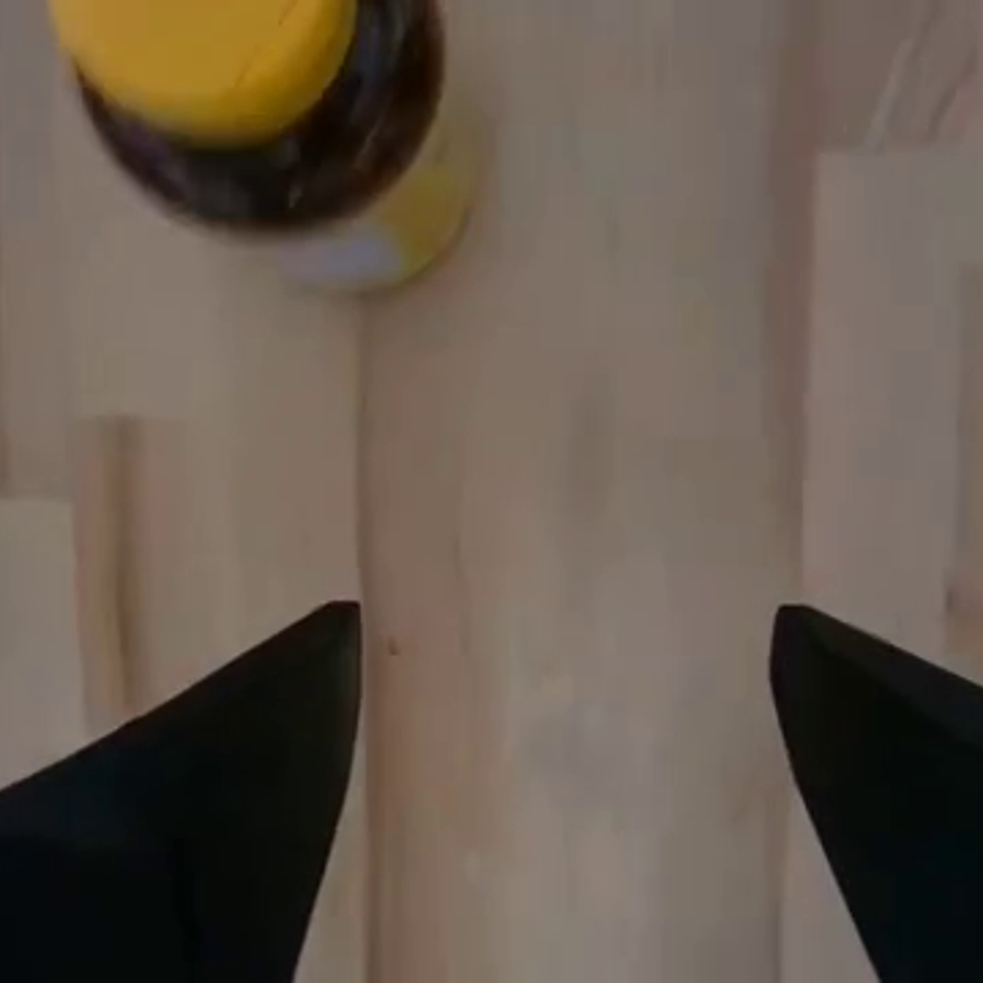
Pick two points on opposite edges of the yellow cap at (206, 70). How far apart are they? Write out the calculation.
Physical span ≈ 4.1 cm
Edge pixels: (80, 70), (337, 70)
Apparent span = 337 - 80 = 257 px
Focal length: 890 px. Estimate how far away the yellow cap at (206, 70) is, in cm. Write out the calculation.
Distance = focal length · physical span / apparent span = 890 · 4.1 / 257 = 14.2 cm
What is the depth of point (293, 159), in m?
0.156
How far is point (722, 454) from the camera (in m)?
0.274
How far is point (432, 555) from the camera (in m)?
0.281
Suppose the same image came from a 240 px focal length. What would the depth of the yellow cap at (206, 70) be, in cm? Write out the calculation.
Distance = focal length · physical span / apparent span = 240 · 4.1 / 257 = 3.8 cm
